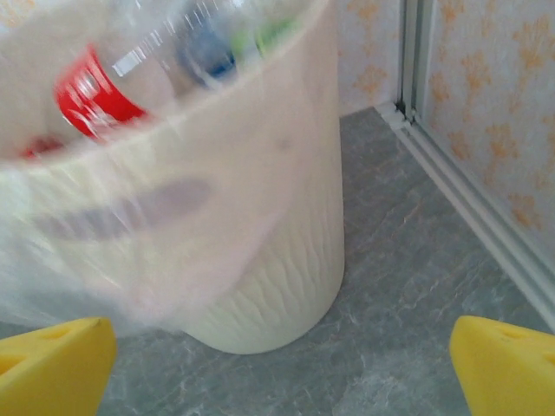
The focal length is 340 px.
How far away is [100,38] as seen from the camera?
0.308 m

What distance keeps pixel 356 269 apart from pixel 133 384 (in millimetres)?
278

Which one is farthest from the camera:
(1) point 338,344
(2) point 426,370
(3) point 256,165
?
(1) point 338,344

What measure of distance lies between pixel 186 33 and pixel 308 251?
0.702ft

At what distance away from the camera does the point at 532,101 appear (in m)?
0.350

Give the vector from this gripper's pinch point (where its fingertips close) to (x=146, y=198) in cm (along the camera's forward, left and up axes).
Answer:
(5.1, 5.8, 3.8)

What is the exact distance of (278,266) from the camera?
0.768ft

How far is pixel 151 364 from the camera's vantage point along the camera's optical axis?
378 mm

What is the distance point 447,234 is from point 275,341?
232mm

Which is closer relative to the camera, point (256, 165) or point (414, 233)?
point (256, 165)

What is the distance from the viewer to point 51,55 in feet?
0.933

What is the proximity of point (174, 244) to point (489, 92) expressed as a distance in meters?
0.418

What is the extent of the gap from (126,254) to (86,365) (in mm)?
98

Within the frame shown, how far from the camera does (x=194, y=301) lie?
0.717ft

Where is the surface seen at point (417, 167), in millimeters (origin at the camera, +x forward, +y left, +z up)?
(468, -189, 52)

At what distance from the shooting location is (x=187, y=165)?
139 millimetres

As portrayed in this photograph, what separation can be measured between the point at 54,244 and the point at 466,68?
0.485 metres

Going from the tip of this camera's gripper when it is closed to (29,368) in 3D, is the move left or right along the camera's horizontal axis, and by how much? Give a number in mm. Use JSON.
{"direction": "left", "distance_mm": 48}

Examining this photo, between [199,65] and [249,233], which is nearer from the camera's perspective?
[249,233]

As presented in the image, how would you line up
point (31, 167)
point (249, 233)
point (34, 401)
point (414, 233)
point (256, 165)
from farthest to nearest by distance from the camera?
point (414, 233)
point (249, 233)
point (256, 165)
point (31, 167)
point (34, 401)

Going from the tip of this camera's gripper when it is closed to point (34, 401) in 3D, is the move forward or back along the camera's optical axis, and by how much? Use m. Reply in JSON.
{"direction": "back", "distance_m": 0.028}

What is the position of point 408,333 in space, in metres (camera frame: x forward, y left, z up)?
(0.337, -0.127, -0.128)

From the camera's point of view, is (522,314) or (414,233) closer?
(522,314)

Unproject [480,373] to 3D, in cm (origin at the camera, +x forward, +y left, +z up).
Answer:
(8.1, -4.8, -4.1)

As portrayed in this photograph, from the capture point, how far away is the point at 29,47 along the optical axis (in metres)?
0.271

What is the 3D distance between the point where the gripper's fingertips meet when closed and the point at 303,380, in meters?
0.276

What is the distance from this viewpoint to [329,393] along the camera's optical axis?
0.319 meters
